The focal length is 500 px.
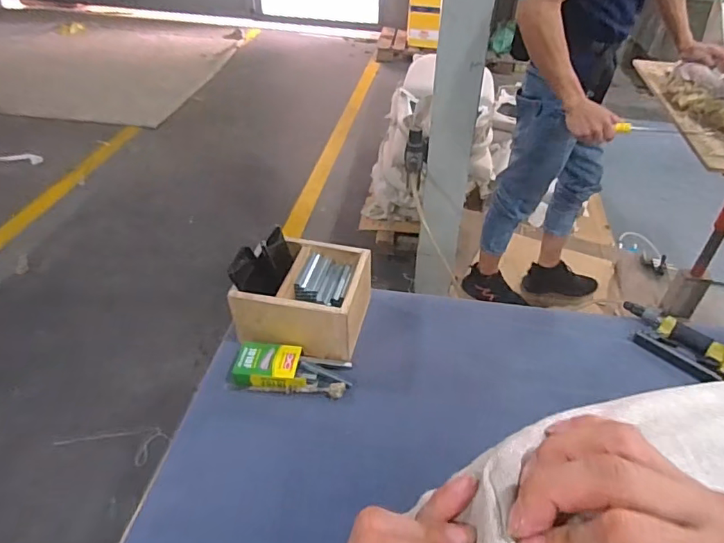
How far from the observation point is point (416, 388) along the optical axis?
0.93 meters

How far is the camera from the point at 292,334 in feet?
3.10

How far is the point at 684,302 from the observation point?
173.1cm

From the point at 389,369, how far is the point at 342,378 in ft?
0.31

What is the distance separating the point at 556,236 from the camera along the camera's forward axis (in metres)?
1.62

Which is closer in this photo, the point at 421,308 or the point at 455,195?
the point at 421,308

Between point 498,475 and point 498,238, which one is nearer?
point 498,475

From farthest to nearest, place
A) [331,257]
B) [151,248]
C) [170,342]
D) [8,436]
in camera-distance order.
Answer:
[151,248] > [170,342] > [8,436] > [331,257]

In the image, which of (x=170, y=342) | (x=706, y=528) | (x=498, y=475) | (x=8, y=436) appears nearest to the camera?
(x=706, y=528)

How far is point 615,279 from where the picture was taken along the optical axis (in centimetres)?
183.9

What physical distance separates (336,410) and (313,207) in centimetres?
200.4

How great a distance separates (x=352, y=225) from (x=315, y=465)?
1790 millimetres

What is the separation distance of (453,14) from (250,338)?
2.878ft

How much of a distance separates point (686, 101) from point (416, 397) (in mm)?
1046

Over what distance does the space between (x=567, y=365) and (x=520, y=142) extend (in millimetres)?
701

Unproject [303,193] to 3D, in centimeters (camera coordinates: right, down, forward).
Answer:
(-32.3, -43.7, 285.5)

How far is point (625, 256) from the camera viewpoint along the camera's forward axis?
1997 millimetres

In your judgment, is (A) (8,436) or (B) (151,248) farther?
(B) (151,248)

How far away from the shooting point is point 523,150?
1.37 metres

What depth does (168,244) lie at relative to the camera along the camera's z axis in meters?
2.46

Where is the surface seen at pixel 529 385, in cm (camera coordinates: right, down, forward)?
(31.6, 21.6, 91.9)

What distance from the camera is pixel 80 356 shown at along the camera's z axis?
6.326 feet

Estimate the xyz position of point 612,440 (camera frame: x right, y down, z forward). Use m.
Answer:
(0.122, 0.082, 0.234)
